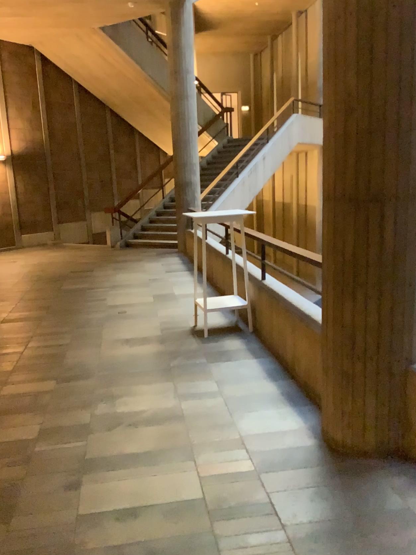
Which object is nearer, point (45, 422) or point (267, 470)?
point (267, 470)

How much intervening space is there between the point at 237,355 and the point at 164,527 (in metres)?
2.32

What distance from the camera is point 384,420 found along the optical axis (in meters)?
2.79

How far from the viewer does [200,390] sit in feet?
12.5

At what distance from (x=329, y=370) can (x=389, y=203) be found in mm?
975

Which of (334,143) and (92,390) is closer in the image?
(334,143)

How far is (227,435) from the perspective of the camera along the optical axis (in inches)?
123

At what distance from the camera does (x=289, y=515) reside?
2365 mm

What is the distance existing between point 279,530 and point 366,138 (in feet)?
6.02

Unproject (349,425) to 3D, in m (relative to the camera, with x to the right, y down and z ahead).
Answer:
(0.77, 0.80, 2.85)

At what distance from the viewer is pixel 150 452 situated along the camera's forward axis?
2.96 m

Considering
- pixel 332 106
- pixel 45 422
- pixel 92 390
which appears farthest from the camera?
pixel 92 390

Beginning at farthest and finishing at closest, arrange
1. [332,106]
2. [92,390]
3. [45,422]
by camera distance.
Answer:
[92,390] → [45,422] → [332,106]

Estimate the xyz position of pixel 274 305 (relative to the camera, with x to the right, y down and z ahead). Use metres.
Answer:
(0.56, 0.24, 4.42)

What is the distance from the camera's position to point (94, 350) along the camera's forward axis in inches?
187

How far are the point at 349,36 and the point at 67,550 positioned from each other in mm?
2629

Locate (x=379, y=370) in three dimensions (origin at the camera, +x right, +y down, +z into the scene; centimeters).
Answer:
(90, 49, 275)

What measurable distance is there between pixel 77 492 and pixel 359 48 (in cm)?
254

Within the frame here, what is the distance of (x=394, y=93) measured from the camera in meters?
2.48

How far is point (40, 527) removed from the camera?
2.34 meters

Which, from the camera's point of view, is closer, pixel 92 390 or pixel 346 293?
pixel 346 293

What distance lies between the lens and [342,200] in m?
2.66

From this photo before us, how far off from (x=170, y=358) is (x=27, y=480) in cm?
192
